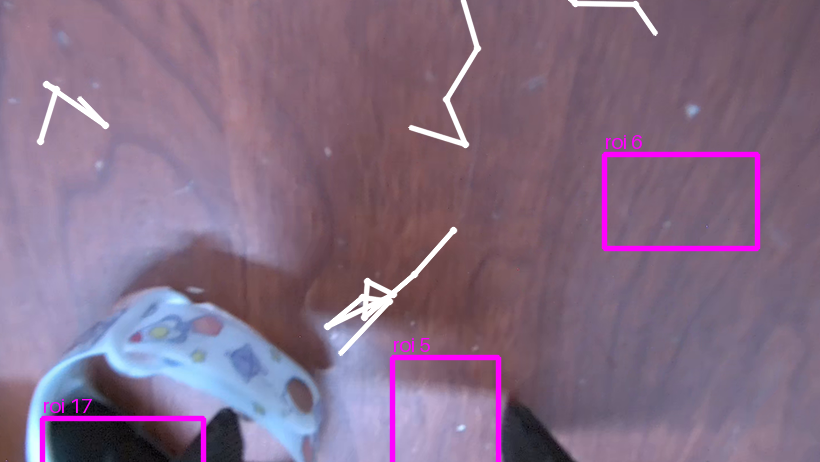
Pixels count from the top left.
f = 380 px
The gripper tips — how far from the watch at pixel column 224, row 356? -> approximately 4.2 centimeters
